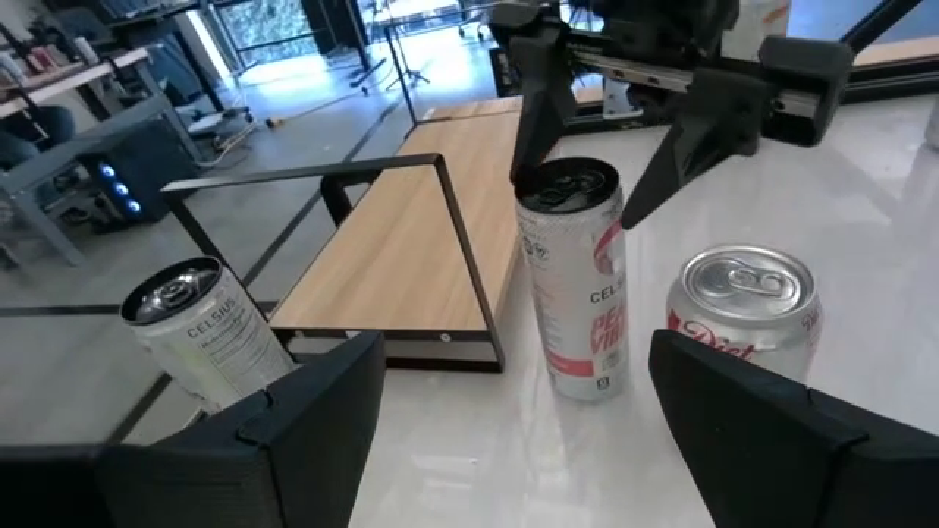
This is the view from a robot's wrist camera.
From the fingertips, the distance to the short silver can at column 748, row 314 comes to 146 millimeters.
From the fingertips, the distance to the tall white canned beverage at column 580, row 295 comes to 161 millimeters.
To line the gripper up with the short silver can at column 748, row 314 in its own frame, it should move 109 millimeters right and 33 millimeters down.
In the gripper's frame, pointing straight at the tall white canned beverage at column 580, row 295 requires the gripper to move down.
